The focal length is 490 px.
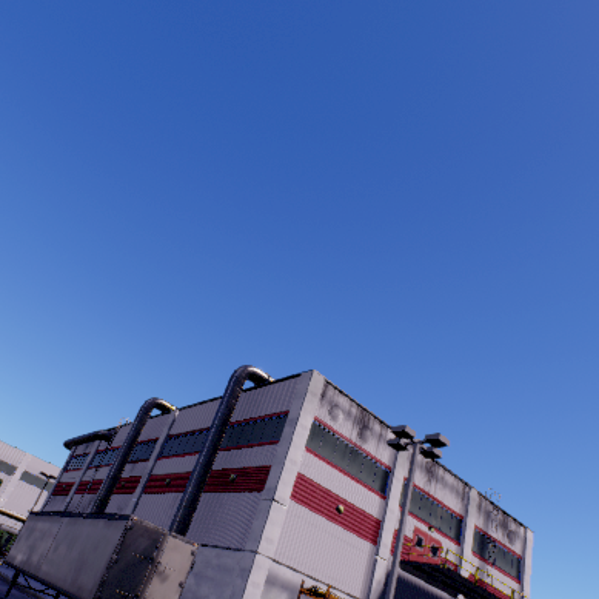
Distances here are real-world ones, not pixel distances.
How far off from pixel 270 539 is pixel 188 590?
5816 millimetres

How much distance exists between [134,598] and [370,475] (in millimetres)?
17283

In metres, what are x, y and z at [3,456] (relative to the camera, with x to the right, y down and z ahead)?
(-45.18, 24.79, 70.23)

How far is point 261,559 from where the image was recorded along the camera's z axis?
2108cm

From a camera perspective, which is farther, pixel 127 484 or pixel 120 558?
pixel 127 484

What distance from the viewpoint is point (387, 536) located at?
26.8 metres

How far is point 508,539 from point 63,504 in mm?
40594

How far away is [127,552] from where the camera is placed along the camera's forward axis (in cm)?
1403

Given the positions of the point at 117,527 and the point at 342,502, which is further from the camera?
the point at 342,502

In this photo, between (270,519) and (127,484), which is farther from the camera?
(127,484)

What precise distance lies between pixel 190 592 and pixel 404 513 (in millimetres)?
13315

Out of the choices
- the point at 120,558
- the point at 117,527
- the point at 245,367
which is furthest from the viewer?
the point at 245,367

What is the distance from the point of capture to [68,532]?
18.4m

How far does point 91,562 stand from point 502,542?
30842mm

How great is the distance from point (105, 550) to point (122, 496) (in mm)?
24361

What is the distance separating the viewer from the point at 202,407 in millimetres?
35302

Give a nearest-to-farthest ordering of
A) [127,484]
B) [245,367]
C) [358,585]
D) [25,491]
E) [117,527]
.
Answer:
[117,527] < [358,585] < [245,367] < [127,484] < [25,491]

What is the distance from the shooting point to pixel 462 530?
3185 cm

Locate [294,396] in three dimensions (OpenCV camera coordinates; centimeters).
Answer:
(-31, 577, 2675)

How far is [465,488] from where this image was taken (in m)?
33.5

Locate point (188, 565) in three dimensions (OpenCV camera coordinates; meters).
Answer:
(-3.72, 9.07, 15.15)

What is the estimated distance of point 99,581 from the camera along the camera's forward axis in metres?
13.5

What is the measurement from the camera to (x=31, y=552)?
68.0 feet
